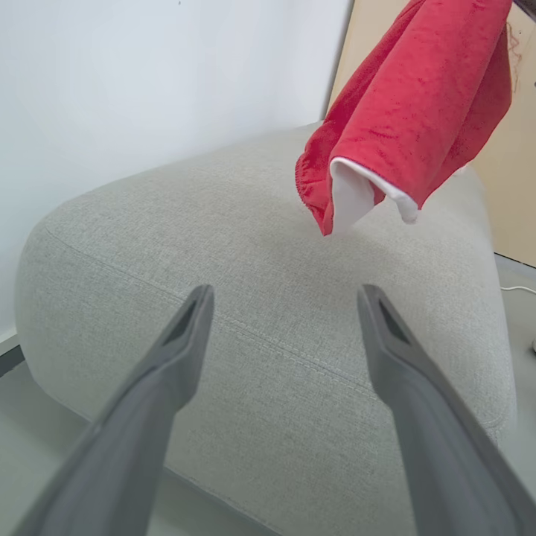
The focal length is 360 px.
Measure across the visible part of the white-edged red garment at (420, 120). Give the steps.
True span ≈ 11.9 cm
Edge pixels: (355, 69), (472, 160)
Apparent span = √((472 − 355)² + (160 − 69)²) = 148 px
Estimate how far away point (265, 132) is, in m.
1.074
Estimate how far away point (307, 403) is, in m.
0.308
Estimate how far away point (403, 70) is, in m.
0.233
